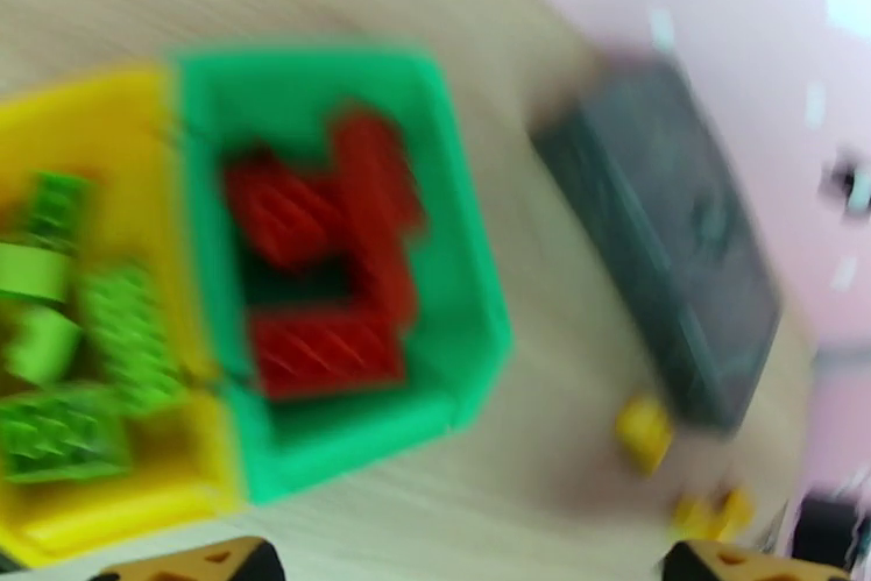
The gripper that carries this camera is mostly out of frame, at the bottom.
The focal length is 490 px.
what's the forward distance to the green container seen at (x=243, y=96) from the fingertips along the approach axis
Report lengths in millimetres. 139 mm
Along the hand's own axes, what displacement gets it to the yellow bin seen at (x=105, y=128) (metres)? left: 0.151 m, up: 0.092 m, forward: 0.106 m
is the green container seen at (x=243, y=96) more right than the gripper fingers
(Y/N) N
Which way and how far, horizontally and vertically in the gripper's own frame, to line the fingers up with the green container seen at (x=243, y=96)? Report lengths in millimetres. left: 96 mm, up: 93 mm
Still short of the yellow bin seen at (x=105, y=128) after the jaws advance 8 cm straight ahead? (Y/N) Y
